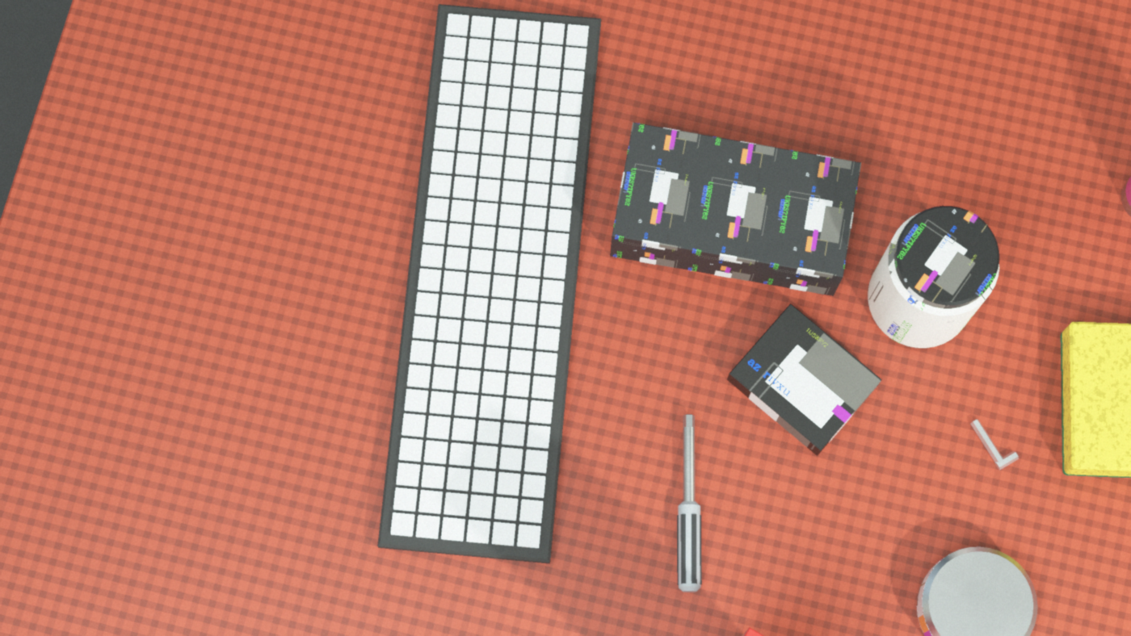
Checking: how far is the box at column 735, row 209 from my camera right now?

1.68 meters

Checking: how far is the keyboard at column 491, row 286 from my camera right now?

1.72 meters

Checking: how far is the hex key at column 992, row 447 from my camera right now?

1.70 meters

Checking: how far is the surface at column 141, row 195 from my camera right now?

1.75 meters

